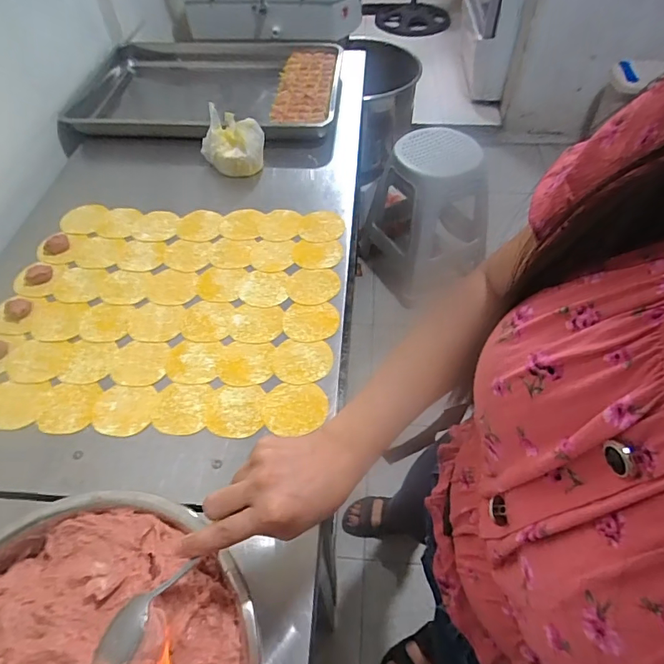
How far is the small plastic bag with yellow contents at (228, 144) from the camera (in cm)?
90.1
